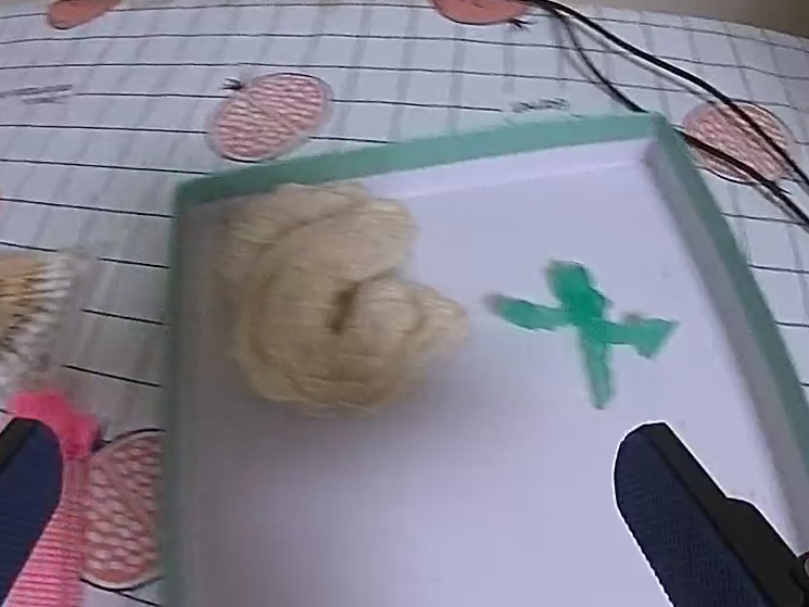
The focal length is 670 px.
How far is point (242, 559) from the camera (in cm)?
21.5
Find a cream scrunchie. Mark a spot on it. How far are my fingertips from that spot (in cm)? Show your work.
Where the fingertips would meet: pixel (337, 411), depth: about 12.9 cm
Cream scrunchie: pixel (335, 333), depth: about 23.3 cm
Forward = object depth - fingertip depth = 23.3 - 12.9 = 10.4 cm
Right of the fingertips: about 0.0 cm
Down from the fingertips: about 0.1 cm
Distance = sqrt(forward^2 + right^2 + down^2) = sqrt(10.4^2 + 0.0^2 + 0.1^2) = 10.4 cm
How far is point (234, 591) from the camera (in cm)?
20.8
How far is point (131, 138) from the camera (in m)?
0.361
